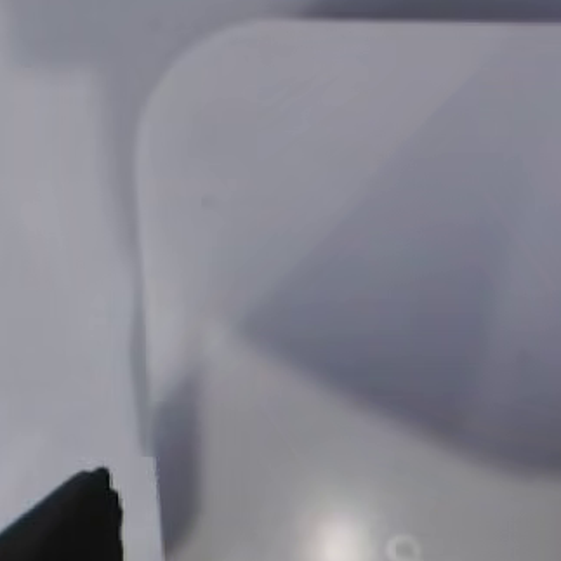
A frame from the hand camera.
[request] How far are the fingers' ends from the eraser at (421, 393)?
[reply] 0.033 meters
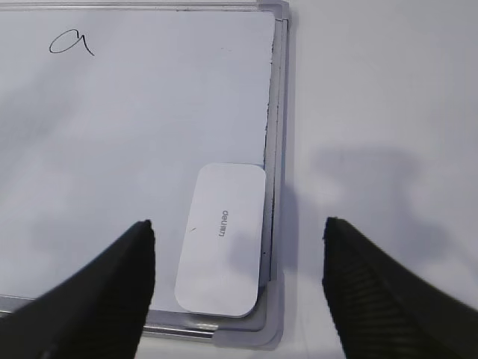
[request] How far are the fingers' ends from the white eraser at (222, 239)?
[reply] 0.174 meters
